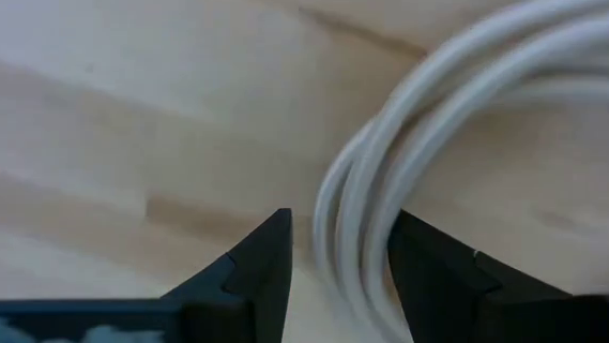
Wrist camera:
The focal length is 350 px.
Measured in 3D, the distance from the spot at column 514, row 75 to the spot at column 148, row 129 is 12 cm.
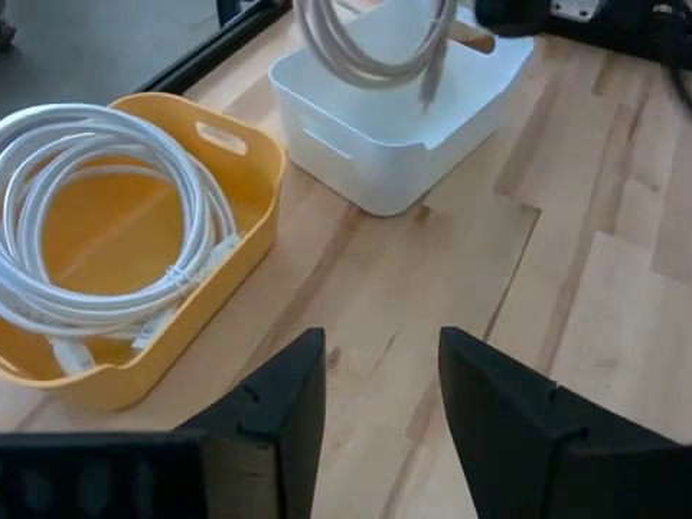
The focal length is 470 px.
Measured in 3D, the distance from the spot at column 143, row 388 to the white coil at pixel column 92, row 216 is 14 cm.
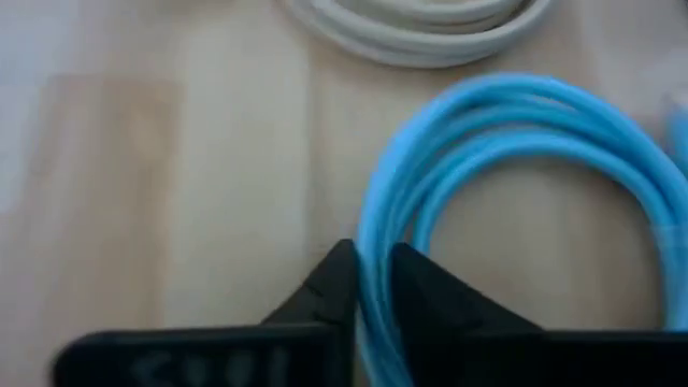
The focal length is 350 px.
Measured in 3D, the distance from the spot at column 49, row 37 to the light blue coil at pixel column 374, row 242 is 12 cm.
